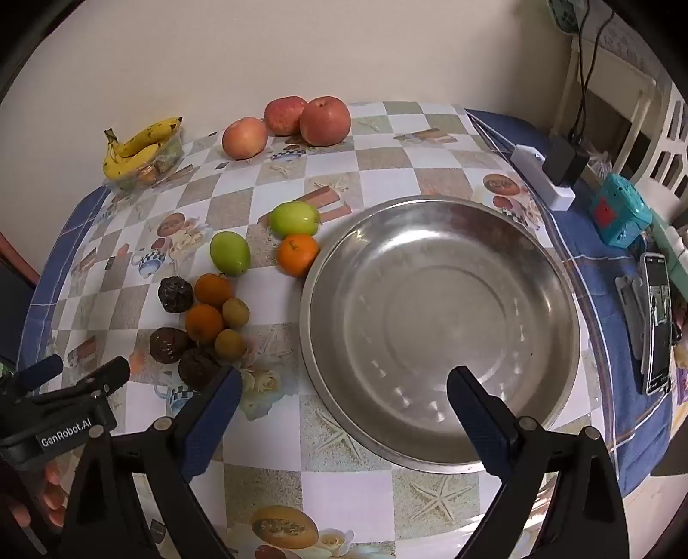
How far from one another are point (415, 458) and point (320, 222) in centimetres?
23.6

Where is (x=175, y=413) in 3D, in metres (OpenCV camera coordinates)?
(-0.156, 0.109, 0.192)

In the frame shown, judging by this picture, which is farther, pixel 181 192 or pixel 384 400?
pixel 181 192

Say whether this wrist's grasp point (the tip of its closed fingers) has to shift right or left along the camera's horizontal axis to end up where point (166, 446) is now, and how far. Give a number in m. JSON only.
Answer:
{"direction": "left", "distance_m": 0.052}

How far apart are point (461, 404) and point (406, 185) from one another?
0.259m

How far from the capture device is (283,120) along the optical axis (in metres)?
0.353

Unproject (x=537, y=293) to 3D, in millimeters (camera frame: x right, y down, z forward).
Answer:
(187, -2, 203)

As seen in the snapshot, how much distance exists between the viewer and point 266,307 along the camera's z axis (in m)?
0.237

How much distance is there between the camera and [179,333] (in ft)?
0.698

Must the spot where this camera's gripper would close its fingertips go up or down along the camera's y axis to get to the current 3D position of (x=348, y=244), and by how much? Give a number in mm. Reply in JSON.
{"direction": "up", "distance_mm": 82}

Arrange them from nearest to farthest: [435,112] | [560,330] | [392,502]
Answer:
[392,502] < [560,330] < [435,112]

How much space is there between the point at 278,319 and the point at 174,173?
0.399 metres

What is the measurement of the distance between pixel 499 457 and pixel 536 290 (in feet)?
0.681

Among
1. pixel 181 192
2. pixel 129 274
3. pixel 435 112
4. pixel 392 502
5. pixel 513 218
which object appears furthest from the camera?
pixel 435 112

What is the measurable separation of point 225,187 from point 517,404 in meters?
0.421

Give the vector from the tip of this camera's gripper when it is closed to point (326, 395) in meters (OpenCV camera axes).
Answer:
(-0.012, 0.029, 0.034)

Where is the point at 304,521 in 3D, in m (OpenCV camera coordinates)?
(-0.029, 0.170, 0.143)

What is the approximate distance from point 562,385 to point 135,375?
0.405 m

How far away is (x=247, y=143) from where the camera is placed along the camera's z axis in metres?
0.334

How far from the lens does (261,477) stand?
165 mm

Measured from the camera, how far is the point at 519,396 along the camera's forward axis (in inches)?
6.78

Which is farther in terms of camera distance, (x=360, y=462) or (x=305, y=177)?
(x=305, y=177)

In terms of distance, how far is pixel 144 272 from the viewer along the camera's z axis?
0.917ft

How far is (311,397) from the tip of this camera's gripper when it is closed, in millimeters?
83

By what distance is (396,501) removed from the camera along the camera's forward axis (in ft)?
0.488

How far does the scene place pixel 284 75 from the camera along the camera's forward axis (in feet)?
1.185

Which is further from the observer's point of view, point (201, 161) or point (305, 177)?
point (201, 161)
